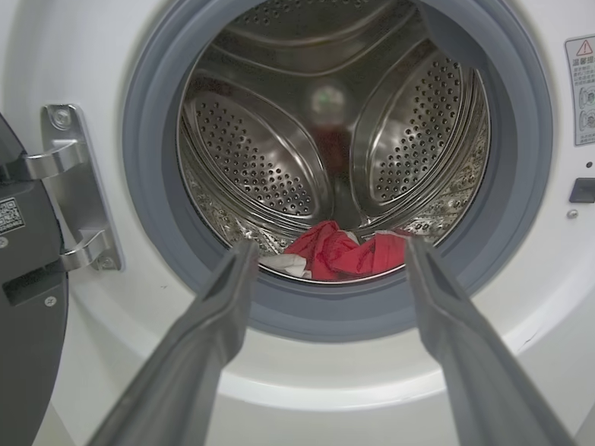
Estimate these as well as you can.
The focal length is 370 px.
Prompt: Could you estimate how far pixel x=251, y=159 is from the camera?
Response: Looks like 28.3 in.

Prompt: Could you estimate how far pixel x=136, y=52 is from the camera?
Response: Looks like 10.8 in.

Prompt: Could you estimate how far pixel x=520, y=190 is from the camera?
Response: Looks like 11.7 in.

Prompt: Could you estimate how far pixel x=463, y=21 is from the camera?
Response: Looks like 9.6 in.

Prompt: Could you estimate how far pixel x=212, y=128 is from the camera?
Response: Looks like 27.5 in.

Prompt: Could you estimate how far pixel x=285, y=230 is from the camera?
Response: Looks like 30.0 in.

